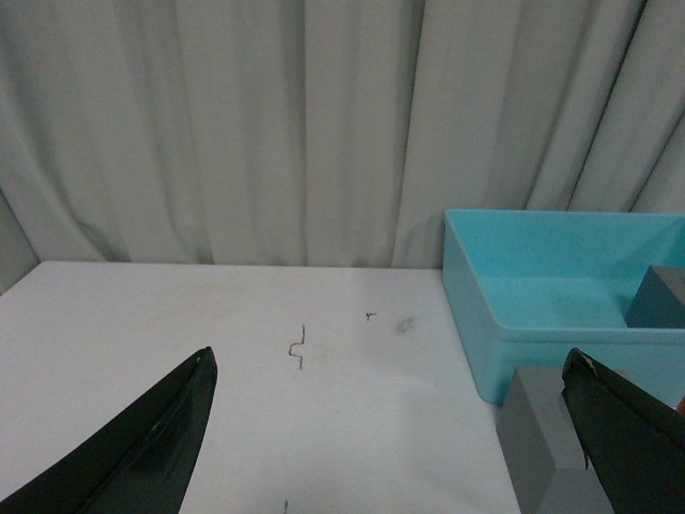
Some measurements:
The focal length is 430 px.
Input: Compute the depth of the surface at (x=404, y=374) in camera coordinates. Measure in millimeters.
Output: I'd say 442 millimeters.
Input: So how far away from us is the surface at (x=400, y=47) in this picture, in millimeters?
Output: Somewhere near 444 millimeters.
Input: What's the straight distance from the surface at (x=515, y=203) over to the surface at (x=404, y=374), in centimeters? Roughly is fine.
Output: approx 27 centimeters
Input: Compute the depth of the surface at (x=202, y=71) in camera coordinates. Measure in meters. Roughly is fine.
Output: I'd estimate 0.45 meters.
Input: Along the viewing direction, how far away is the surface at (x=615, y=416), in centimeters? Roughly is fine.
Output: It's 8 centimeters away.
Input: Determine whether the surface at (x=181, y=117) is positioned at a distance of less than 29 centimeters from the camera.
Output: No
